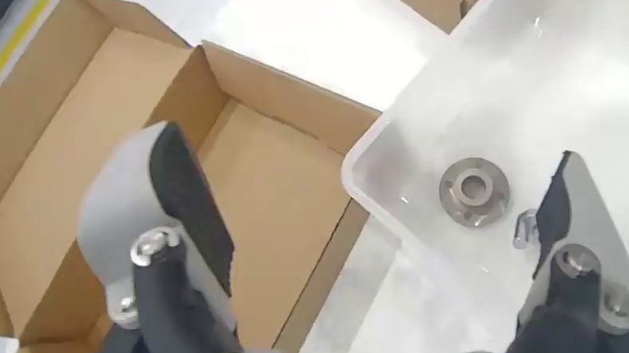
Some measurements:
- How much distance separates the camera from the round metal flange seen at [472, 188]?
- About 30.9 cm
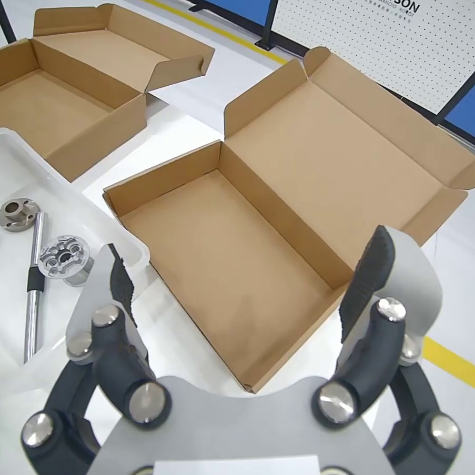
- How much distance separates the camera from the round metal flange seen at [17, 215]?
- About 34.5 cm
